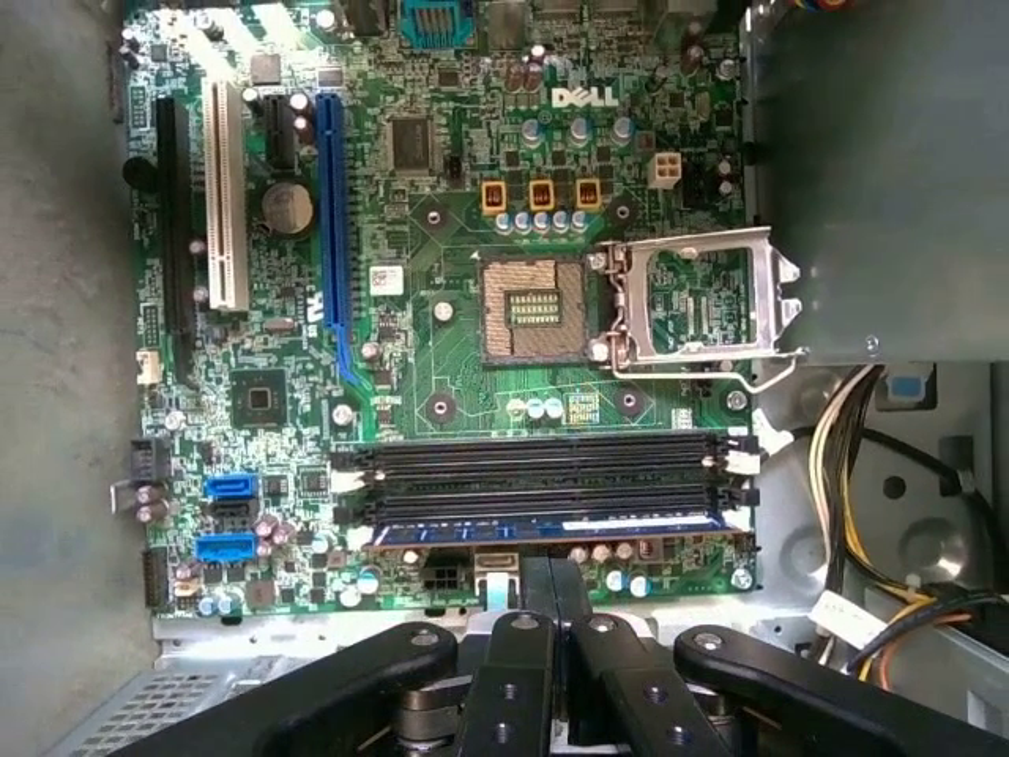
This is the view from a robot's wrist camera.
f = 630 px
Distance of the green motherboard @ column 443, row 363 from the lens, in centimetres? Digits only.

24.7

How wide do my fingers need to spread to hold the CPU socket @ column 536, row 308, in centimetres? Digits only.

4.0

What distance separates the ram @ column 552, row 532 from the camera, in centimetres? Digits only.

22.8

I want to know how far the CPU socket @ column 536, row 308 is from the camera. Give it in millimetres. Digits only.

246

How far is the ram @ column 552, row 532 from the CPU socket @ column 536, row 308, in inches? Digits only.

3.4

